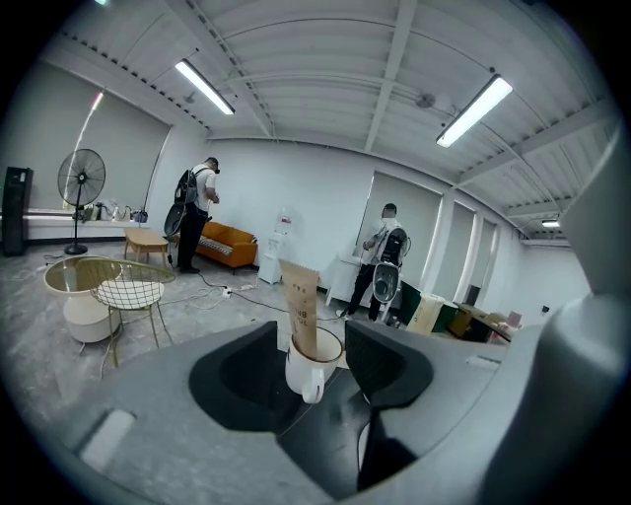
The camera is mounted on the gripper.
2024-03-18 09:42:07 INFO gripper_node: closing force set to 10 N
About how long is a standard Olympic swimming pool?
An Olympic swimming pool is 50 metres long.
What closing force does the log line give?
The closing force was set to 10 N.
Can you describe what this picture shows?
A gripper's dark jaws are around a white mug with a brown paper packet in it, in a room with two people, an orange sofa, a standing fan and some other furniture.
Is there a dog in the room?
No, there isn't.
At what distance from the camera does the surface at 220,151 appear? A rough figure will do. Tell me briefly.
3.0 metres or so.
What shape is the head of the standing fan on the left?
Round
